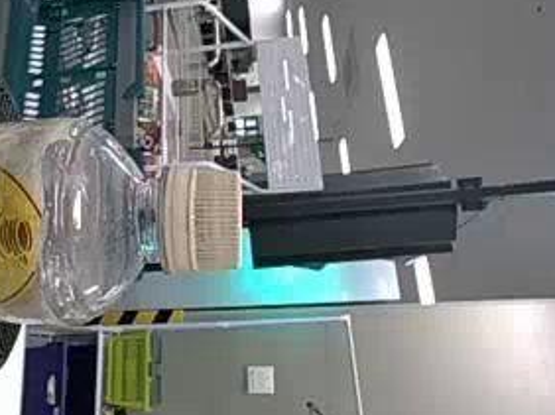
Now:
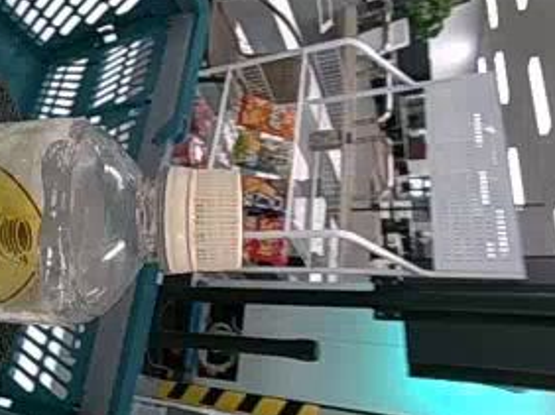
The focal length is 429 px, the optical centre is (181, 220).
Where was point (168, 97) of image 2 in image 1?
[129, 66]
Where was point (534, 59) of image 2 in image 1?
[325, 17]
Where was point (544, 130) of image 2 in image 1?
[332, 79]
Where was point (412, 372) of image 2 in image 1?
[255, 265]
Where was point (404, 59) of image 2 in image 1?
[228, 6]
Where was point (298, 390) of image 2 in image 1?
[166, 298]
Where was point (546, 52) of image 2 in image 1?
[333, 9]
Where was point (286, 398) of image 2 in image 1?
[157, 308]
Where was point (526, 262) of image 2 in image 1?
[323, 179]
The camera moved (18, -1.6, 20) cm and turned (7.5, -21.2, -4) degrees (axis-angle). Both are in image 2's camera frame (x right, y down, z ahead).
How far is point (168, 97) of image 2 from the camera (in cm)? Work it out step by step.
Same point in image 1: (129, 66)
Lens distortion: small
Without the rotation = (129, 66) rotated by (-7.5, 21.2, 4) degrees = (298, 126)
Disparity in x = 298 - 168 = 130 px
Pixels from centre = 298 - 181 = 117 px
Depth = (focal length * move right - pixels from centre * move ahead) / disparity = (429 * 18 - 117 * 20) / 130 = (7722 - 2340) / 130 = 5382 / 130 = 41.4 cm
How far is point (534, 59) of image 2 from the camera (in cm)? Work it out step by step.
Same point in image 1: (325, 17)
Lens distortion: small
Without the rotation = (325, 17) rotated by (-7.5, 21.2, 4) degrees = (538, 63)
Disparity in x = 538 - 534 = 4 px, too small to triangulate
Depth: about 587.6 cm
